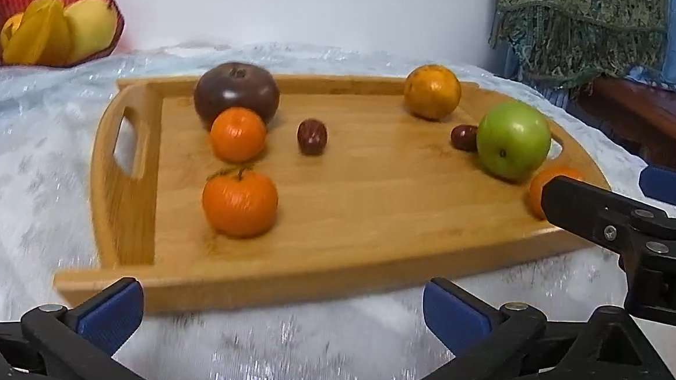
Input: Putting the green apple and the tangerine located at (238, 200) in a lunchbox without changing their sideways order in the image, on which side does the green apple end up: left or right?
Output: right
Input: To centre the green apple in view, should the wrist camera pan left or right?
Output: right
